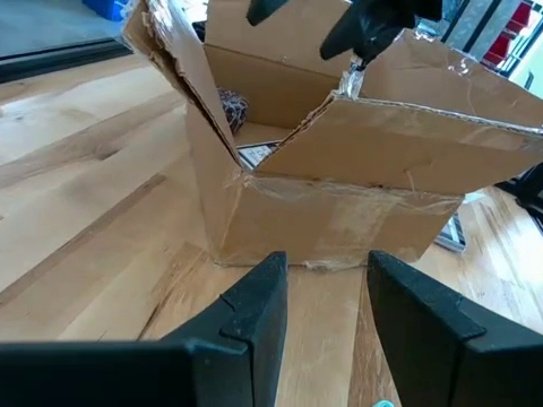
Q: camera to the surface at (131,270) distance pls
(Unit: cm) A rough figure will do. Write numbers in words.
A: twenty-seven centimetres
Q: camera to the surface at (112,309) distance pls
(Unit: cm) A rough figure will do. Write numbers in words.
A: twenty-four centimetres
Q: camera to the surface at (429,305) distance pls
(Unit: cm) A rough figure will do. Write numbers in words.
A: seven centimetres
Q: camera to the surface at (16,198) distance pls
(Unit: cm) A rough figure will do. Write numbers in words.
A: twenty-eight centimetres
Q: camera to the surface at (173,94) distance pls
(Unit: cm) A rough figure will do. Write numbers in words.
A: fifty-three centimetres
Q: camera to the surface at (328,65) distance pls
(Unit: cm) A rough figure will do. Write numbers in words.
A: forty-nine centimetres
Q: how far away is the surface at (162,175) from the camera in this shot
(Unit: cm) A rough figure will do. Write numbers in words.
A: thirty-seven centimetres
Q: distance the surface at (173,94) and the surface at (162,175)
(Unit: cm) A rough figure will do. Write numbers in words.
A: twenty centimetres
